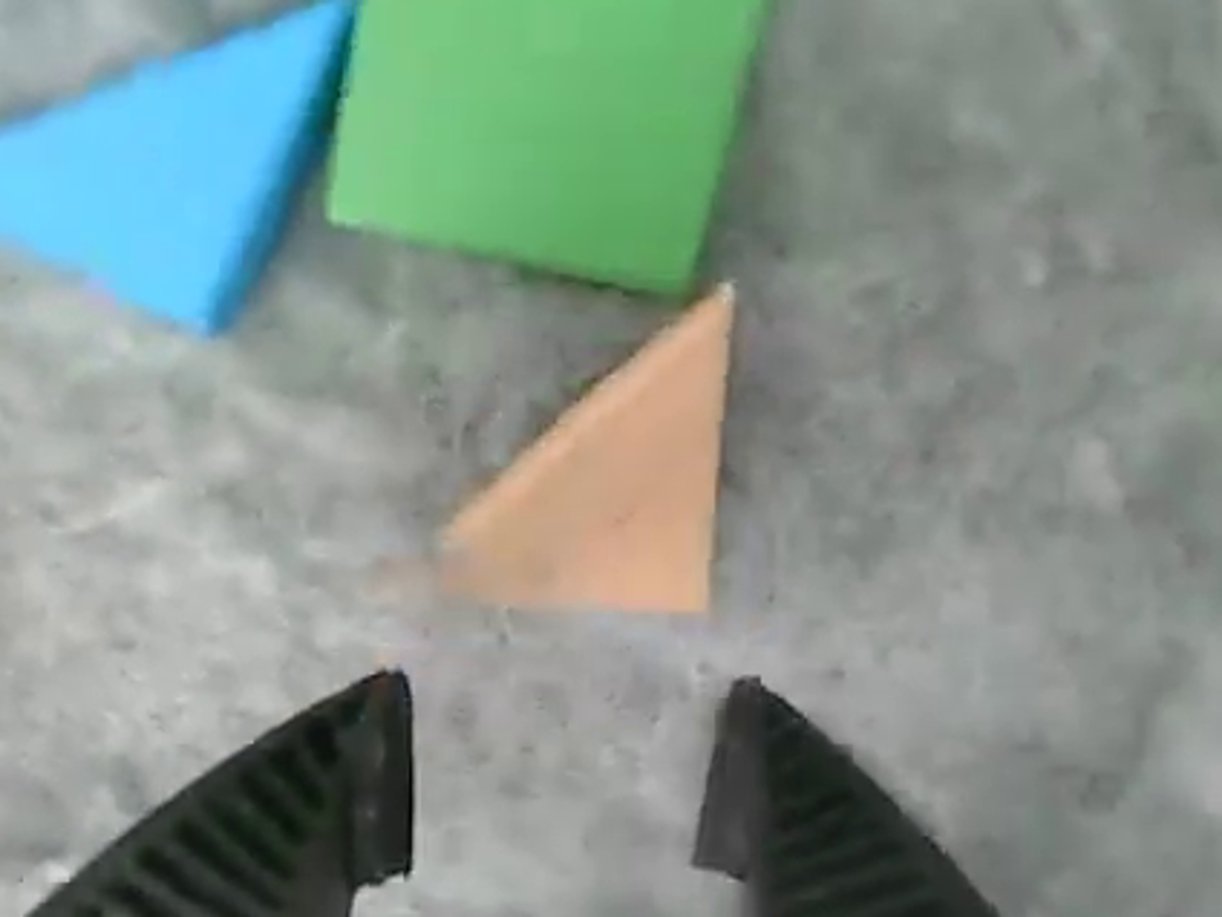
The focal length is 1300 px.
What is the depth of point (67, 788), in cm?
15.3
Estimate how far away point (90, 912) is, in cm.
9.4
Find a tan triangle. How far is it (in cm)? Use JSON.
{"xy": [595, 520], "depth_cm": 13.3}
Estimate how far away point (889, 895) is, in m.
0.100
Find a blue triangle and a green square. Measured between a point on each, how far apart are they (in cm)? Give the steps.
Blue triangle: at (154, 183), depth ≈ 12.1 cm
Green square: at (563, 10), depth ≈ 11.8 cm
Gap in the image plane ≈ 4.1 cm
Depth gap = 12.1 - 11.8 = 0.3 cm
Total distance = √(gap in the image plane² + depth gap²) = √(4.1² + 0.3²) = 4.1 cm
